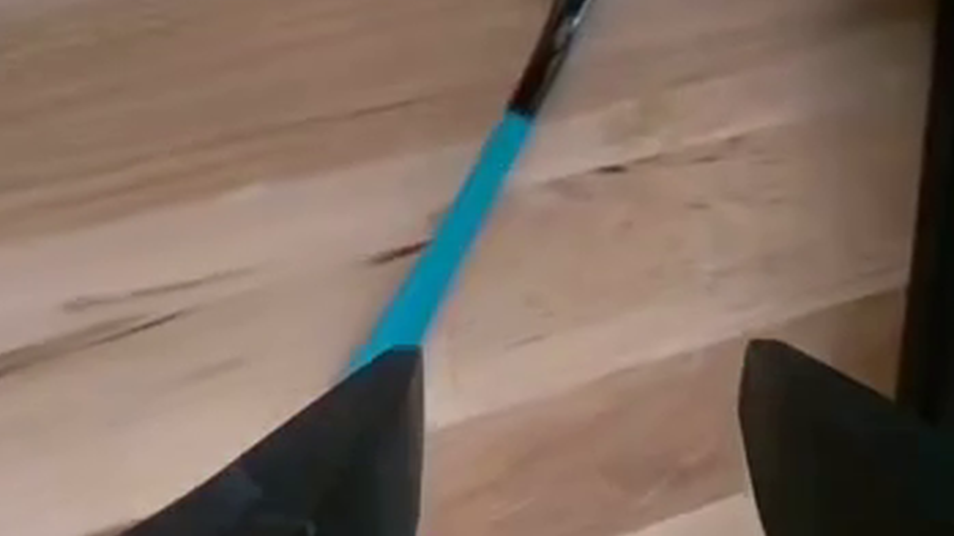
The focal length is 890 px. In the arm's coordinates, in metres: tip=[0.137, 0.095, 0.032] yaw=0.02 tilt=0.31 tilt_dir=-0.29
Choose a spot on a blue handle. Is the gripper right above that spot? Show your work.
Blue handle: pixel (457, 239)
Spot straight below the gripper: (481, 223)
Gap right in the picture ~ -0.004 m
Gap up in the picture ~ -0.002 m
Picture right, in the arm's axes = (cos(yaw), sin(yaw)) = (cos(0.02), sin(0.02)) = (1.000, 0.020)
Picture up, in the arm's axes = (-sin(yaw), cos(yaw)) = (-0.020, 1.000)
Move = gap right * picture right + gap up * picture up = -0.004 * (1.000, 0.020) + (-0.002) * (-0.020, 1.000) = (-0.004, -0.002) m
Target = tip + move = (0.137, 0.095) + (-0.004, -0.002) = (0.133, 0.093) m
Distance to move = sqrt((-0.004)**2 + (-0.002)**2) = 0.004 m
Lined up (within 0.02 m)? 0.004 < 0.02, so yes
